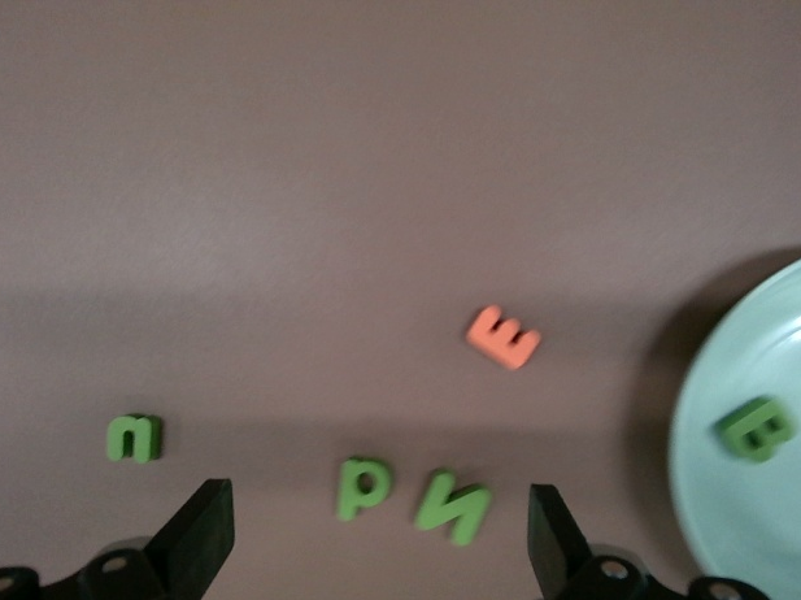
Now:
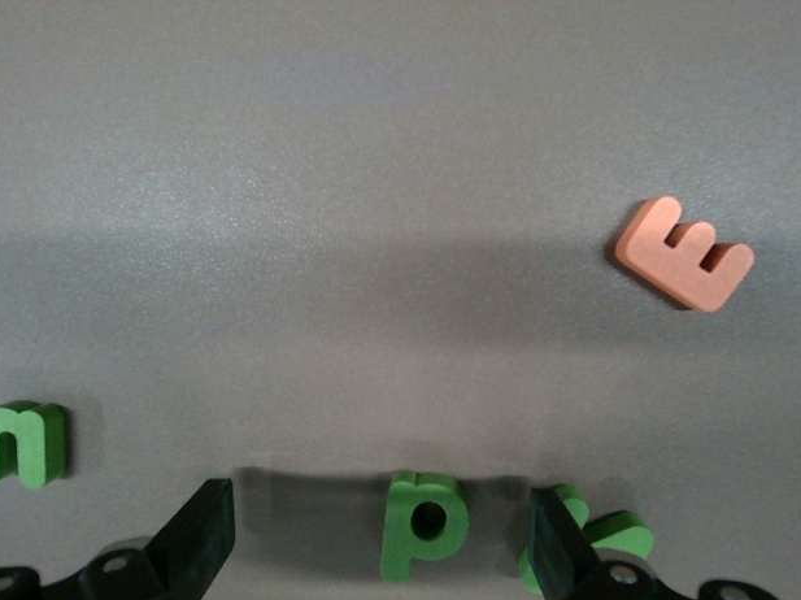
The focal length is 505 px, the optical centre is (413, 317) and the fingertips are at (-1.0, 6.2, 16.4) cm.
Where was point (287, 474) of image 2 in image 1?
[288, 454]
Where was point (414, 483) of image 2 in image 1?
[358, 461]
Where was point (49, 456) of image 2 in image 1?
[152, 445]
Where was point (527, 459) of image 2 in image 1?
[421, 450]
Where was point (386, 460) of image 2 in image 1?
[343, 448]
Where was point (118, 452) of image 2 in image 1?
[190, 444]
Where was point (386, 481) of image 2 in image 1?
[343, 460]
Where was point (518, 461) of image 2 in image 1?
[416, 451]
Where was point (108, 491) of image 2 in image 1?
[182, 467]
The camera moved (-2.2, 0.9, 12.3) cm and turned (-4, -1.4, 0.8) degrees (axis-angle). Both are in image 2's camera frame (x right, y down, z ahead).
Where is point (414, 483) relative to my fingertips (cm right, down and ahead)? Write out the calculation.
Match in image 1: (358, 461)
Lens distortion: small
Corrected for the turn = (358, 461) rotated by (4, 1.4, -0.8) degrees = (373, 424)
Parallax in y = 424 - 483 = -59 px
Pixels from centre = 424 - 317 = 107 px
Depth = (focal length · move down - pixels from centre · move ahead) / parallax = (505 · 0.9 - 107 · 12.3) / (-59) = (454.5 - 1316.1) / (-59) = -861.6 / (-59) = 14.6 cm
Right of the camera = (x - centre x) · depth / focal length = (414 - 413) · 14.6 / 505 = 0.0 cm
Down from the camera = (y - centre y) · depth / focal length = (483 - 317) · 14.6 / 505 = 4.8 cm
From the fingertips = (right, down, depth) - fingertips = (0.0, 4.8, 14.6) - (-1.0, 6.2, 16.4) = (1.0, -1.4, -1.8) cm
Between the fingers? maybe
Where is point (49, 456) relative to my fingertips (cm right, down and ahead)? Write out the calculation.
Match in image 1: (152, 445)
Lens distortion: small
Corrected for the turn = (152, 445) rotated by (4, 1.4, -0.8) degrees = (173, 410)
Parallax in x = 173 - 49 = 124 px
Pixels from centre = 173 - 413 = -240 px
Depth = (focal length · move right - pixels from centre · move ahead) / parallax = (505 · (-2.2) - (-240) · 12.3) / 124 = (-1111 - (-2952)) / 124 = 1841 / 124 = 14.8 cm
Right of the camera = (x - centre x) · depth / focal length = (49 - 413) · 14.8 / 505 = -10.7 cm
Down from the camera = (y - centre y) · depth / focal length = (456 - 317) · 14.8 / 505 = 4.1 cm
From the fingertips = (right, down, depth) - fingertips = (-10.7, 4.1, 14.8) - (-1.0, 6.2, 16.4) = (-9.7, -2.1, -1.6) cm
Between the fingers? no
